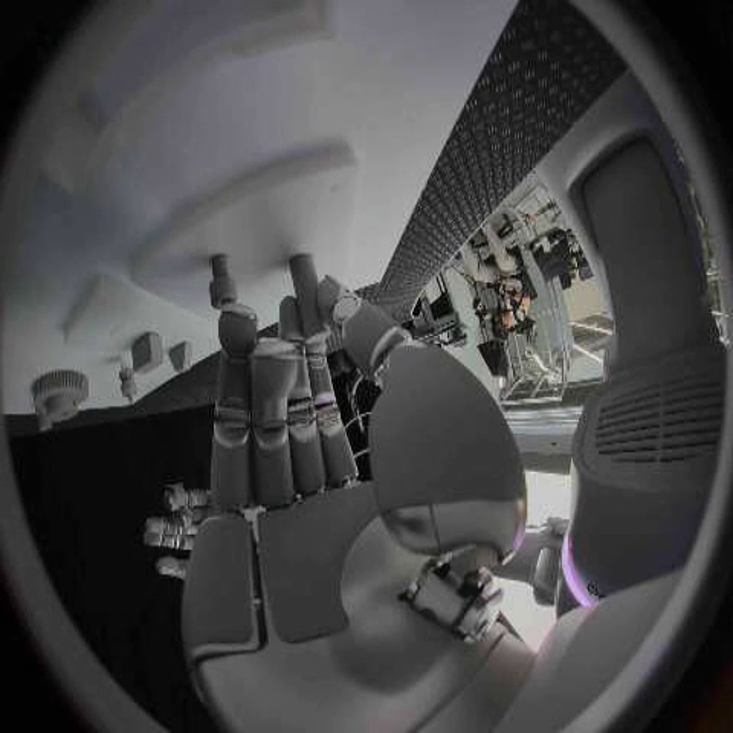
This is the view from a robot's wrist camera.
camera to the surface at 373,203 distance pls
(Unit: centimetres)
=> 10.7 centimetres.
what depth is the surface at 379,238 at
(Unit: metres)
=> 0.148 metres.
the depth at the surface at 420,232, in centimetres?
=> 17.2 centimetres.
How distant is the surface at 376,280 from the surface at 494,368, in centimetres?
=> 246.3 centimetres.
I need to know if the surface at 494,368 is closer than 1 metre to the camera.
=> No.
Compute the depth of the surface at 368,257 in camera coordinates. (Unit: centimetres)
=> 17.0 centimetres.
